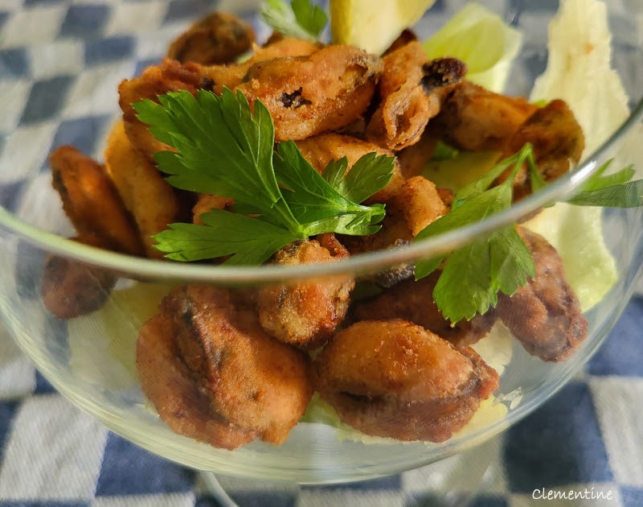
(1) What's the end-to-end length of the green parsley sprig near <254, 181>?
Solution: approx. 1.9 inches
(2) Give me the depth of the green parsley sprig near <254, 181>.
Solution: approx. 7.0 inches
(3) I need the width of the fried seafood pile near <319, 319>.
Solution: approx. 3.5 inches
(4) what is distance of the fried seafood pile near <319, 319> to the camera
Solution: approx. 6.7 inches
